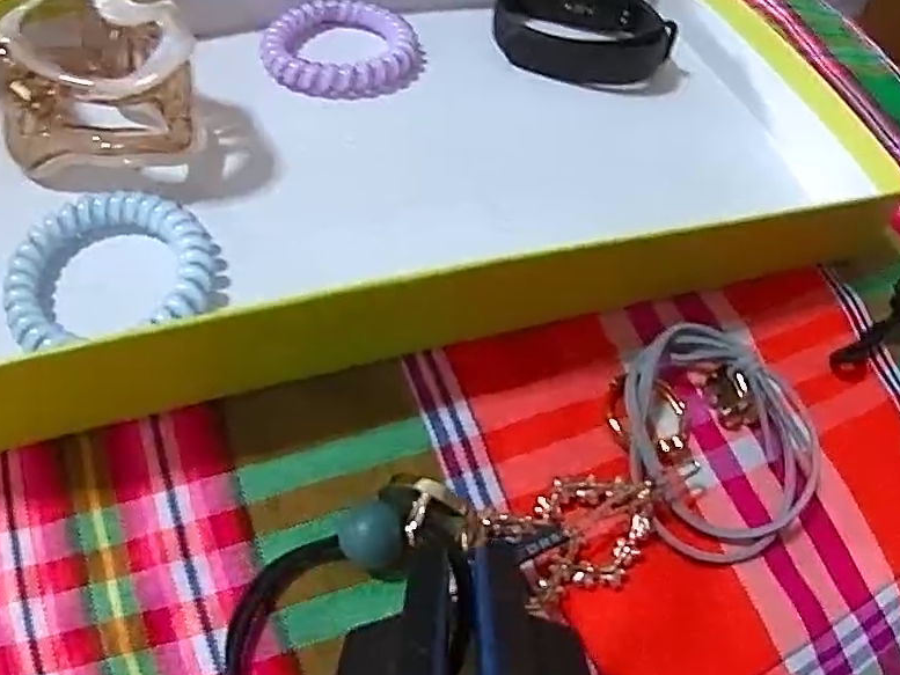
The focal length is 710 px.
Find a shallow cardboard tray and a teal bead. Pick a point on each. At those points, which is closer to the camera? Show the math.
Shallow cardboard tray: at (490, 197), depth ≈ 18.9 cm
Teal bead: at (367, 532), depth ≈ 13.0 cm
Comparison: 13.0 < 18.9
Answer: teal bead
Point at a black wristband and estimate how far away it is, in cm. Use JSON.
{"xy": [619, 50], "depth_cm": 21.4}
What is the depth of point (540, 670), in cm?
8.3
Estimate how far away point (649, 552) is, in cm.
14.6
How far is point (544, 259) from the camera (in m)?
0.14
